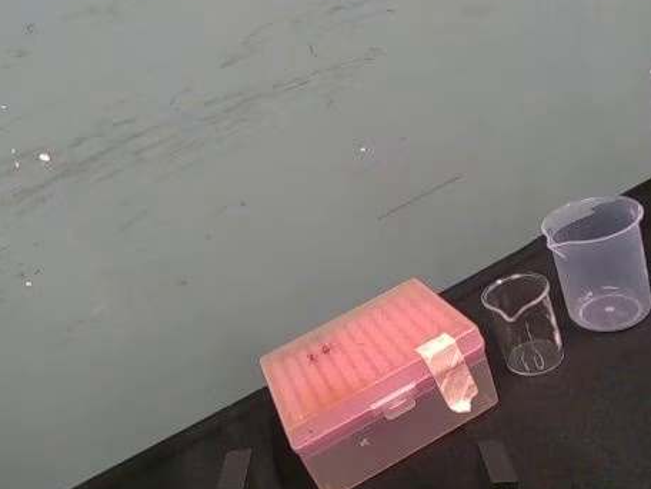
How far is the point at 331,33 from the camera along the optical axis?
2.015 feet

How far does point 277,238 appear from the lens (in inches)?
26.22

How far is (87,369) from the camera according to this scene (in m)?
0.660

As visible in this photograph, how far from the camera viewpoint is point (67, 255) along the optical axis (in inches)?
24.23

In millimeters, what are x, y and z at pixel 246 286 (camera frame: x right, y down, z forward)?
(-93, 50, 675)

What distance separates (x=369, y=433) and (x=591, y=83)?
0.597 metres

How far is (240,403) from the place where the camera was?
18.72 inches

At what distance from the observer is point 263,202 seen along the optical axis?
649mm

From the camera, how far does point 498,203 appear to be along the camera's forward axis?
0.727 meters

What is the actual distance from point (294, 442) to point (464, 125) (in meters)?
0.490

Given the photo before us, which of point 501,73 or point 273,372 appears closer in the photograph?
point 273,372

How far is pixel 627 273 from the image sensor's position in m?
0.318

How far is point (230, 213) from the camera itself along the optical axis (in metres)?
0.644

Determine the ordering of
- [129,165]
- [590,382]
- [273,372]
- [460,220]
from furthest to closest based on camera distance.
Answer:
[460,220]
[129,165]
[273,372]
[590,382]

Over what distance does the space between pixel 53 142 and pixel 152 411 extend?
33.3 cm

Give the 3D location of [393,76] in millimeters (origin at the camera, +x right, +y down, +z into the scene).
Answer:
(77, -191, 644)

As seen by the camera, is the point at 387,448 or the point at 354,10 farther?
the point at 354,10

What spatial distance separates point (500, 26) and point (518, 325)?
18.23 inches

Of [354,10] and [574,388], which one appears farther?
[354,10]

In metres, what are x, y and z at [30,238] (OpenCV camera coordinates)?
(-0.309, -0.007, 0.602)

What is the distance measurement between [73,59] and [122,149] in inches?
3.78

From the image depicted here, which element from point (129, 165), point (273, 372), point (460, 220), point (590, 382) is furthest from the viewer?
point (460, 220)

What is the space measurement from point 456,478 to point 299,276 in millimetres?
412
